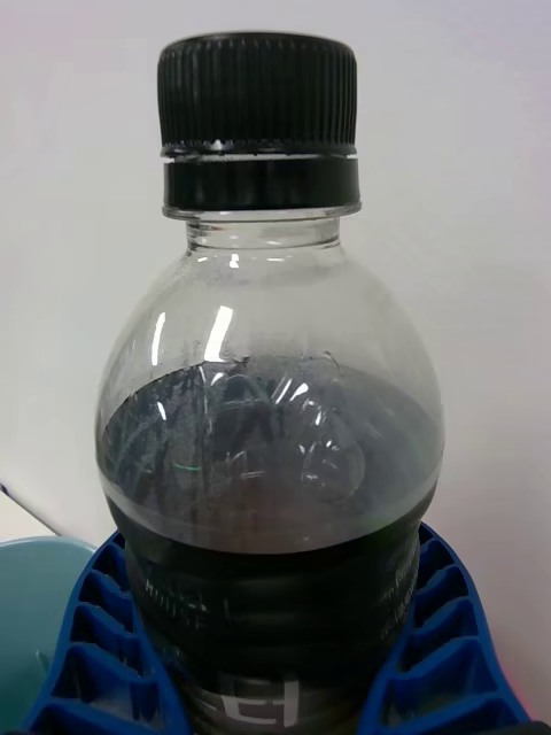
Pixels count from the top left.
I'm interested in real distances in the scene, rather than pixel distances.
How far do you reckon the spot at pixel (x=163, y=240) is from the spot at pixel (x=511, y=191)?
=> Approximately 20.0 cm
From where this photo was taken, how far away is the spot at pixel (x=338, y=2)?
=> Approximately 18.3 cm
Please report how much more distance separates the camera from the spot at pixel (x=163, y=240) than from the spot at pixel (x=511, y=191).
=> Approximately 11.7 cm
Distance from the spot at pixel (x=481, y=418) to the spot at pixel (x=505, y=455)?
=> Approximately 2.0 cm
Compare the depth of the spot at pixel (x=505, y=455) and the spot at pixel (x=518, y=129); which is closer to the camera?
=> The spot at pixel (x=518, y=129)
